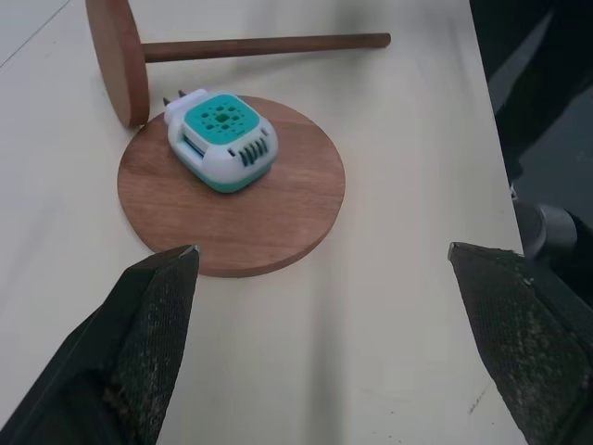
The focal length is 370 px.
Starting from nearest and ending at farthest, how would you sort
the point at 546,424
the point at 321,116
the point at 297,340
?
the point at 546,424 < the point at 297,340 < the point at 321,116

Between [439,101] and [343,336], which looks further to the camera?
[439,101]

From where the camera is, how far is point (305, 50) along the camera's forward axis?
30.4 centimetres

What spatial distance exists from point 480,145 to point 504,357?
0.819 feet

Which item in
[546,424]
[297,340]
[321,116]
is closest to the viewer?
[546,424]

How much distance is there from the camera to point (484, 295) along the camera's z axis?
8.4 cm

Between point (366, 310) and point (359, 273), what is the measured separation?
0.86 inches

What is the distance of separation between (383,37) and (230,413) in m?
0.32

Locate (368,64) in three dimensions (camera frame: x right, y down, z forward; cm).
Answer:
(6.4, -14.3, 32.6)

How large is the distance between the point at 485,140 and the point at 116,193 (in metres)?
0.28

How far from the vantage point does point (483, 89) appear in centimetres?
32.5

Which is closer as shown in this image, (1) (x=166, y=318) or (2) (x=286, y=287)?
(1) (x=166, y=318)

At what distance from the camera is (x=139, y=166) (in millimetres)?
229

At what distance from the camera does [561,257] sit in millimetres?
368

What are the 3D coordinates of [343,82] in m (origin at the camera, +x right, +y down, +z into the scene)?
(0.040, -0.121, 0.310)

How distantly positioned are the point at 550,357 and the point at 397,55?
1.096 feet

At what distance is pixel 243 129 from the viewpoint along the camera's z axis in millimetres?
210

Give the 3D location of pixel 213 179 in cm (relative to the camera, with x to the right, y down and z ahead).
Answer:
(-4.7, -2.5, 20.8)

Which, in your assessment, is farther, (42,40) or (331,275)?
(42,40)

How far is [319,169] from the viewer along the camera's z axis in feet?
0.80

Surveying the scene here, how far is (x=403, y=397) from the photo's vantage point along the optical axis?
0.18 metres

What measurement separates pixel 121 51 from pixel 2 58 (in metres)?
0.17

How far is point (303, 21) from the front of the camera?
0.35 m
